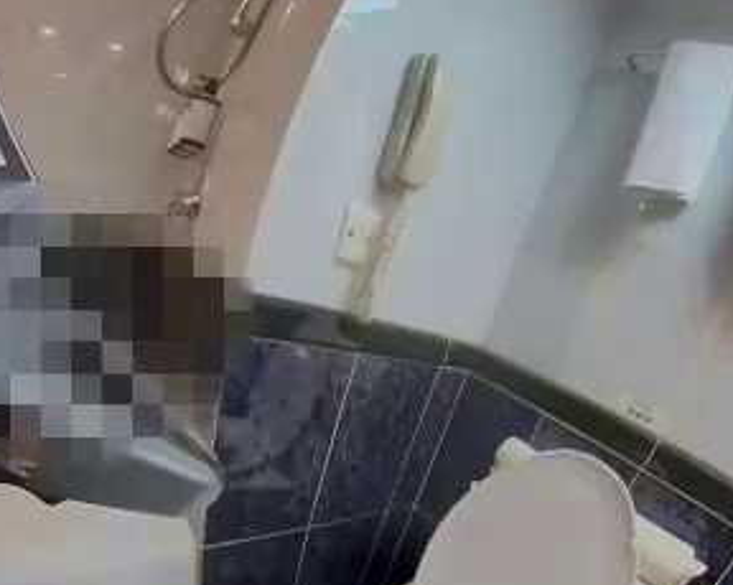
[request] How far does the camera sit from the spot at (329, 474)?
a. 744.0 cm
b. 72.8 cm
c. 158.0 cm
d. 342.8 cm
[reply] b
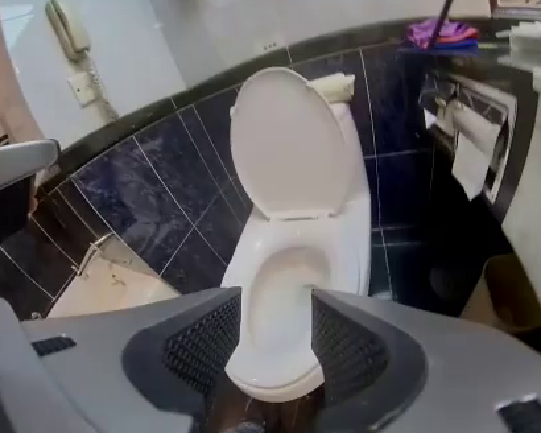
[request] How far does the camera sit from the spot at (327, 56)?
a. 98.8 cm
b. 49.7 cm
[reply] b
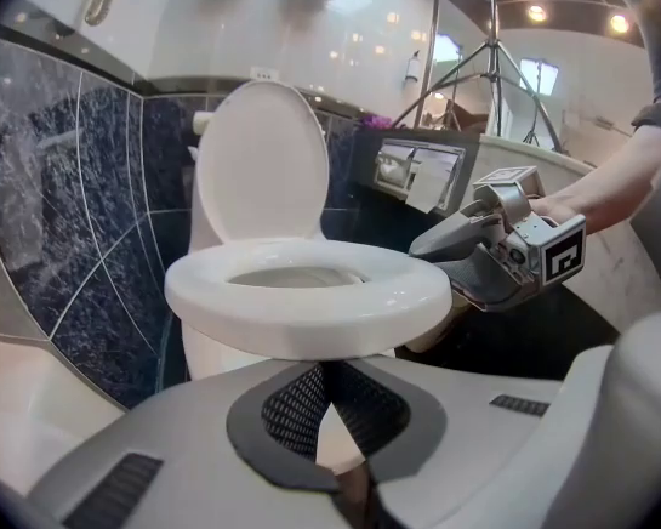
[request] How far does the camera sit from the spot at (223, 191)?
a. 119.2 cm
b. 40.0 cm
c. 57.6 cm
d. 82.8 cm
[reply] b
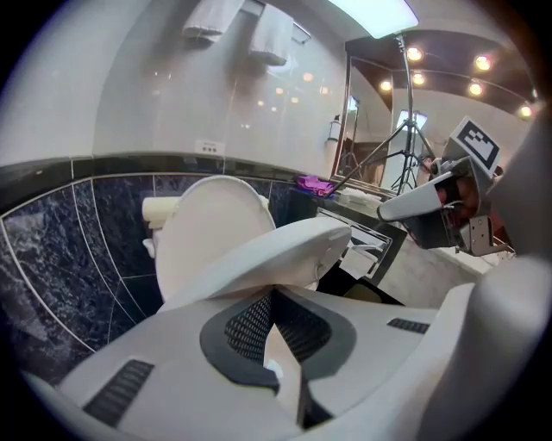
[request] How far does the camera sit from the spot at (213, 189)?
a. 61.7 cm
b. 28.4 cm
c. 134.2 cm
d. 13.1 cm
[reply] b
